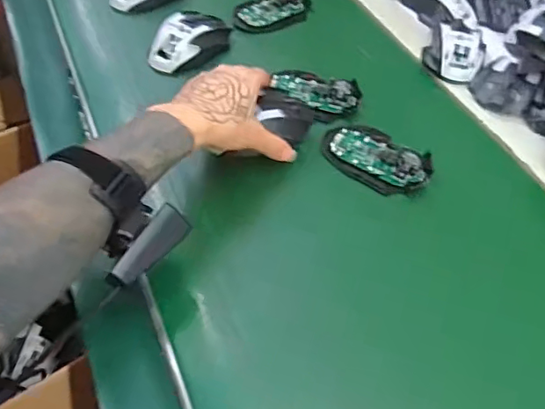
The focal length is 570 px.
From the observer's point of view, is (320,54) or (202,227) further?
(320,54)

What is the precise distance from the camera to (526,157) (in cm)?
60.8

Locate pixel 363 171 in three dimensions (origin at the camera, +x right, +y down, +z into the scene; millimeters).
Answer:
(93, -35, 580)

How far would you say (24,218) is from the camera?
36.0cm

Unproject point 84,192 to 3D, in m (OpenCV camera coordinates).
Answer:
(-0.126, -0.009, 0.389)

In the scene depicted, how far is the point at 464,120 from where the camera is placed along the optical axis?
651 mm

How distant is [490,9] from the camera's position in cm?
76.9

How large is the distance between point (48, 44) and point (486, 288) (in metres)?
0.571

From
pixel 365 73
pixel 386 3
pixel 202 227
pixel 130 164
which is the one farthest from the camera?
pixel 386 3

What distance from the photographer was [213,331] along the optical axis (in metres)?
0.575

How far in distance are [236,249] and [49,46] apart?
0.343 metres

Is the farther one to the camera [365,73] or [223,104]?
[365,73]

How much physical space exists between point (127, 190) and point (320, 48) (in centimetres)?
42.4

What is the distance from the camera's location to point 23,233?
1.154 feet

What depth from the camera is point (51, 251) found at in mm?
367

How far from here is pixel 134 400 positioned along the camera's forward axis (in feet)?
1.392

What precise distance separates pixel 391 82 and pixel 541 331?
0.333 meters

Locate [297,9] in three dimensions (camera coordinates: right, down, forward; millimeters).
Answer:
(35, -270, 774)

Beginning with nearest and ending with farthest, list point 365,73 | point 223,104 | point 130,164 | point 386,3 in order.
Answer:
point 130,164 → point 223,104 → point 365,73 → point 386,3

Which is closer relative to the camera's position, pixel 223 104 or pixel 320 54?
pixel 223 104

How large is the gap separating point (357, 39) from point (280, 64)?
11.2 centimetres

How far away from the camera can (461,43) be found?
0.686 m

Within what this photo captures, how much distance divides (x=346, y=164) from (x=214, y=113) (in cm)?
16.0
